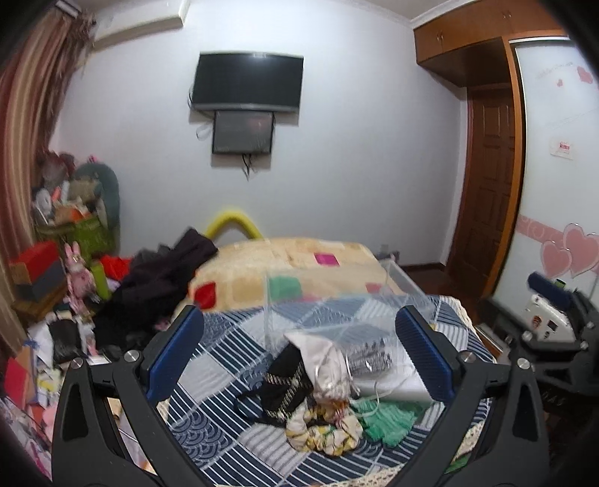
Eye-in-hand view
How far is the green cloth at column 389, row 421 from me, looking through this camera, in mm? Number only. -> 193
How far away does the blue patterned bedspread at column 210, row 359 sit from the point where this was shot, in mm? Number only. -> 299
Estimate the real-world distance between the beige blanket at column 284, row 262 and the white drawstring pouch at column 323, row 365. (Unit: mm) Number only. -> 571
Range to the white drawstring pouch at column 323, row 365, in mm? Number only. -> 224
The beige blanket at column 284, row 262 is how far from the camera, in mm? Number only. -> 786
